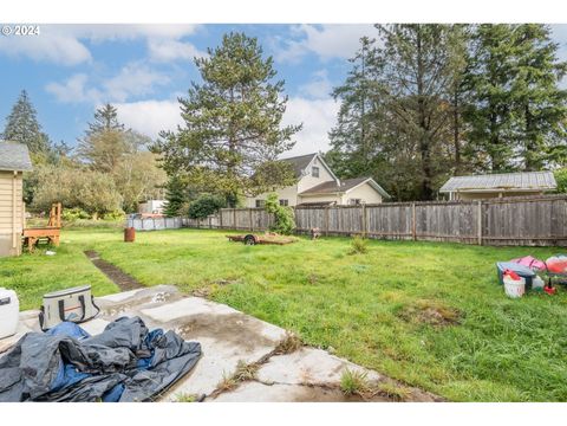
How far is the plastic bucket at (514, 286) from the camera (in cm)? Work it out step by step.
Opposite edges: (503, 287), (525, 287)
True span ≈ 25.2 cm
Span in pixels = 525 - 503 = 22 px
Focal length ≈ 290 px
Depth = focal length × true span / span in pixels = 290 × 25.2 / 22 = 332.2 cm
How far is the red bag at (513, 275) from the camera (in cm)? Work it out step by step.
Opposite edges: (504, 271), (520, 279)
True span ≈ 21.1 cm
Span in pixels = √((520 - 504)² + (279 - 271)²) = 18 px
Depth = focal length × true span / span in pixels = 290 × 21.1 / 18 = 339.9 cm
